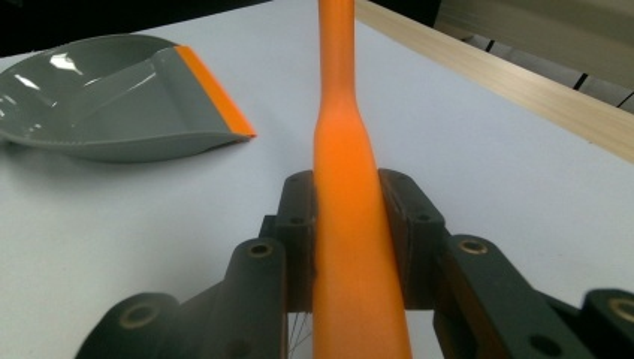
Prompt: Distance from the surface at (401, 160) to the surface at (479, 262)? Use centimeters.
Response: 15.3

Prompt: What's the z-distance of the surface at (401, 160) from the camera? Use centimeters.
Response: 21.1

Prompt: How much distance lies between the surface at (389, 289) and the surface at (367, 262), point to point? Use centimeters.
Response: 0.8

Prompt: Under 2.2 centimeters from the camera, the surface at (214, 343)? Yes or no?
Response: no

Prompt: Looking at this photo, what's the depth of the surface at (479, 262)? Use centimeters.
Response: 6.3

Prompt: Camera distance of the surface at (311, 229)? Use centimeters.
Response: 7.6

